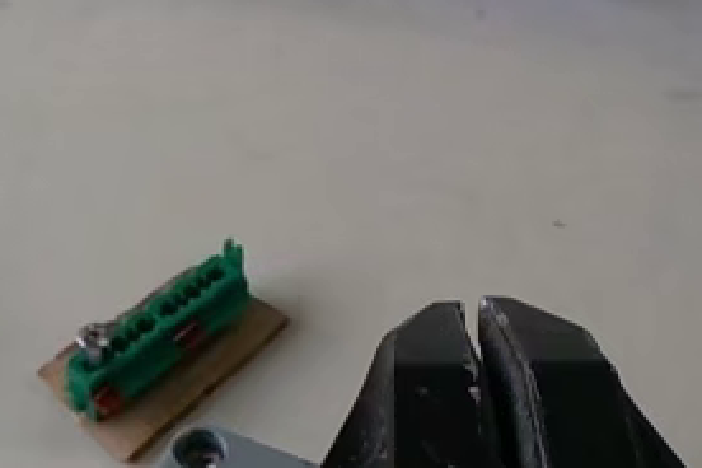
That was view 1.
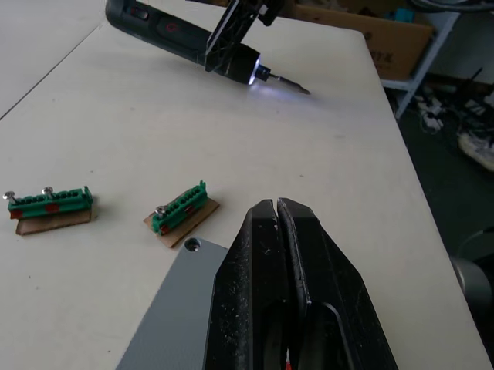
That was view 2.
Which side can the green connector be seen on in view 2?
left
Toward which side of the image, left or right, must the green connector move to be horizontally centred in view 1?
right
